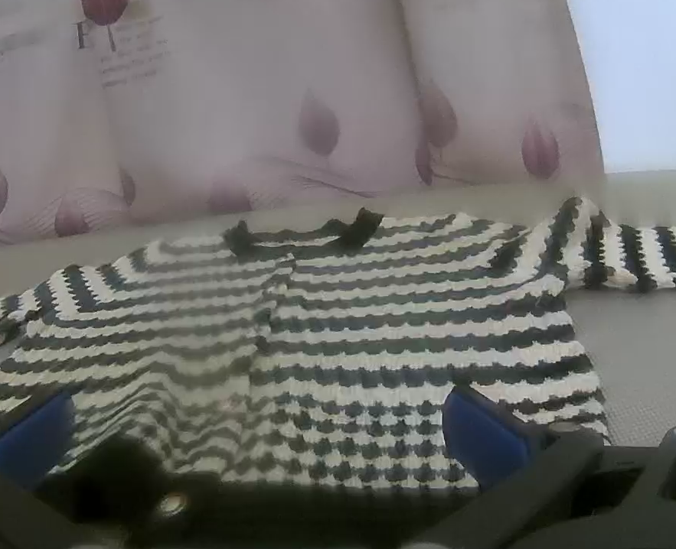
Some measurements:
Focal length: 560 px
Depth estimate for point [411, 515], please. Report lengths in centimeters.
23.9 cm.
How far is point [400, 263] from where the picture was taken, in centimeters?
51.8 cm.
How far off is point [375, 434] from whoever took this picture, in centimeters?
30.6 cm.
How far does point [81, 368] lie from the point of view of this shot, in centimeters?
40.4 cm.
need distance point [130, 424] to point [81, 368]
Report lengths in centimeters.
14.2 cm.
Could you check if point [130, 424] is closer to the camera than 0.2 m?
No.
